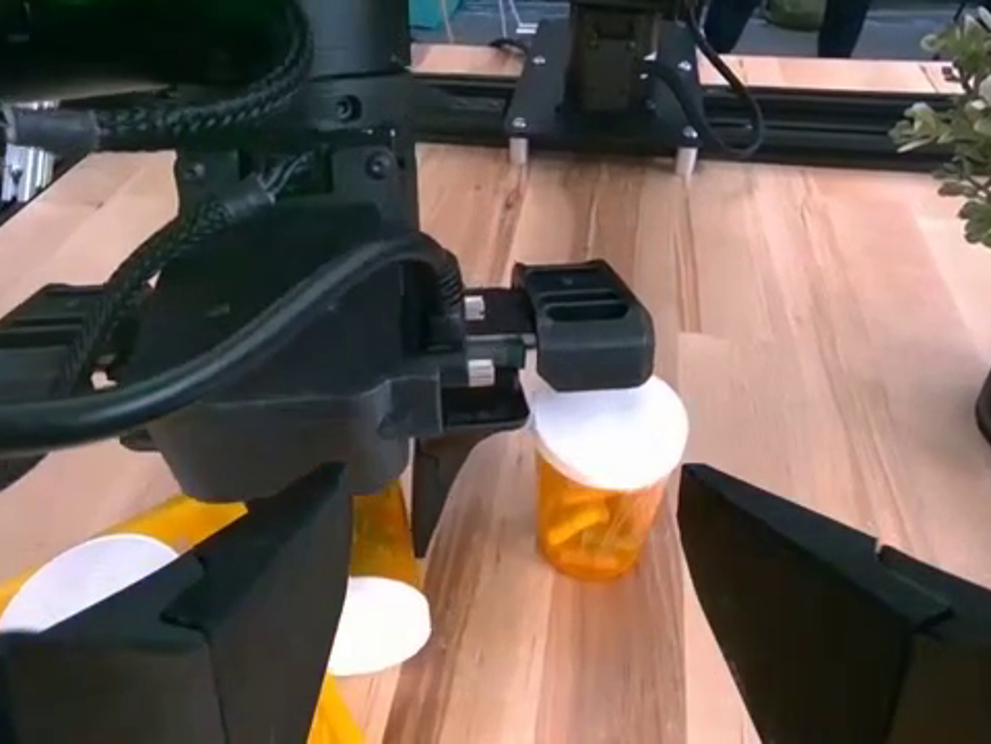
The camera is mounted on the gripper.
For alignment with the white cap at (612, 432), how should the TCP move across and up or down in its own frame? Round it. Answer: 3 cm to the right, 3 cm down
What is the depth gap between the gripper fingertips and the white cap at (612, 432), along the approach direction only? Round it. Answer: 8 cm
